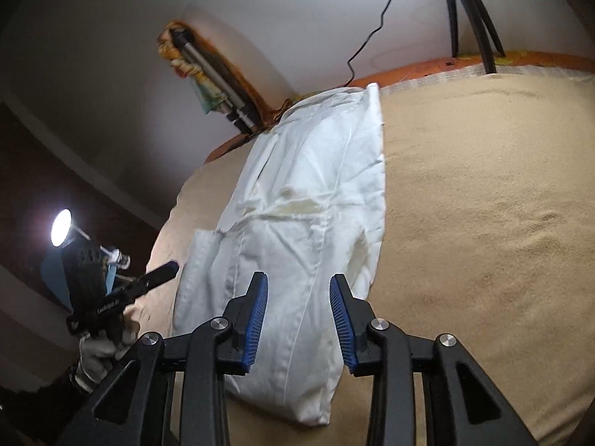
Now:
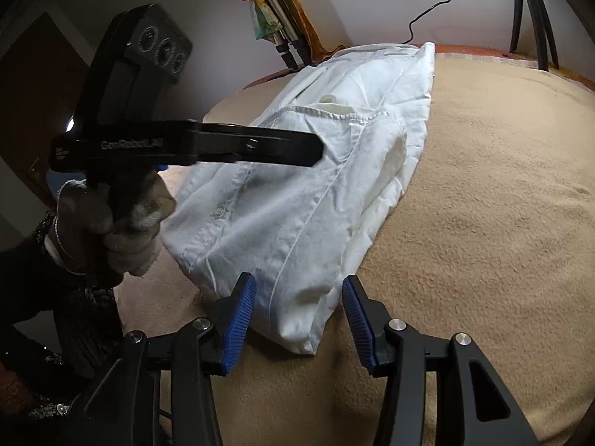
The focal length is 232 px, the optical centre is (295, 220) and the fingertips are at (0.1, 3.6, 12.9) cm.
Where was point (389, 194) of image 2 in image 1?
[359, 290]
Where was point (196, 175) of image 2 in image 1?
[188, 282]
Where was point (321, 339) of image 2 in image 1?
[330, 412]
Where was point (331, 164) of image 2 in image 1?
[304, 274]
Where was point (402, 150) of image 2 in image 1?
[363, 246]
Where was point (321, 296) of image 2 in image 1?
[321, 389]
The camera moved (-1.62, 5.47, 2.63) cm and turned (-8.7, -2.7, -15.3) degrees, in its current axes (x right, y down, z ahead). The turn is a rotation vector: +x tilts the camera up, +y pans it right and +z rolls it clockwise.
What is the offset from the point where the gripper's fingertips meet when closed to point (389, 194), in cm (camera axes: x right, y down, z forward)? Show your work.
In image 1: (359, 290)
Lens distortion: too large to triangulate
Depth ≈ 13.9 cm
Right of the camera ≈ 6.0 cm
Down from the camera ≈ -1.7 cm
Offset = (right, down, depth) − fingertips = (6.0, -1.7, 13.9) − (0.1, 3.6, 12.9) = (5.9, -5.3, 1.0) cm
Between the fingers? no
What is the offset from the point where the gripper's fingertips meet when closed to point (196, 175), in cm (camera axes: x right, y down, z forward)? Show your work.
In image 1: (188, 282)
Lens distortion: too large to triangulate
Depth ≈ 26.9 cm
Right of the camera ≈ -12.4 cm
Down from the camera ≈ -5.7 cm
Offset = (right, down, depth) − fingertips = (-12.4, -5.7, 26.9) − (0.1, 3.6, 12.9) = (-12.5, -9.3, 14.0) cm
Between the fingers? no
